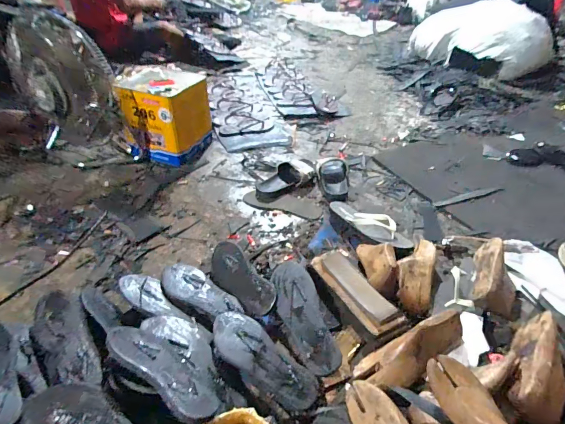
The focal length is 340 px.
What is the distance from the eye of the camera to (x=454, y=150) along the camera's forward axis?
1.285 metres

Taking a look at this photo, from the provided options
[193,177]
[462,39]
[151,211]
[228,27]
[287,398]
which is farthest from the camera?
[228,27]

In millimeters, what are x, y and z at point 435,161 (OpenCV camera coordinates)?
(555, -183, 1235)

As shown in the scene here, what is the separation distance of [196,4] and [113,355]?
261.5cm

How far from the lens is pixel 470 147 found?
1.313 metres

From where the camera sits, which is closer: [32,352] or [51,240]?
[32,352]

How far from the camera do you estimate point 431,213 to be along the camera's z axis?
1.039m

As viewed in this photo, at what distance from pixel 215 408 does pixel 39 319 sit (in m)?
0.406

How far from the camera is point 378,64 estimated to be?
7.169ft

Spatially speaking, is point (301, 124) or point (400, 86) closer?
point (301, 124)

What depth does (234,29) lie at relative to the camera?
8.447 ft

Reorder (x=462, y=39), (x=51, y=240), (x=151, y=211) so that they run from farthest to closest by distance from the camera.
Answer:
(x=462, y=39)
(x=151, y=211)
(x=51, y=240)

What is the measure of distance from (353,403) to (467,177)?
2.953ft

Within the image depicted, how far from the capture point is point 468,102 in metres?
1.737

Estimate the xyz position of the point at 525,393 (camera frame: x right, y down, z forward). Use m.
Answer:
(0.410, 0.307, 0.573)

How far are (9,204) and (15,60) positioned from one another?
1.447 feet

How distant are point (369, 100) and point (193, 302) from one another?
142.7cm

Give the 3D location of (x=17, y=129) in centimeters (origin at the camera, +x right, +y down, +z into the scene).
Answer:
(-94.4, -29.4, 121.0)

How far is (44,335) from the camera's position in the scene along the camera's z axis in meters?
0.632

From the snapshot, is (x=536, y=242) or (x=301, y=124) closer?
(x=536, y=242)

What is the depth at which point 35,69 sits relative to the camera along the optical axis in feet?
3.286

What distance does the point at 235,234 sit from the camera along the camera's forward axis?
946mm

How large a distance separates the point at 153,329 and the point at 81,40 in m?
0.880
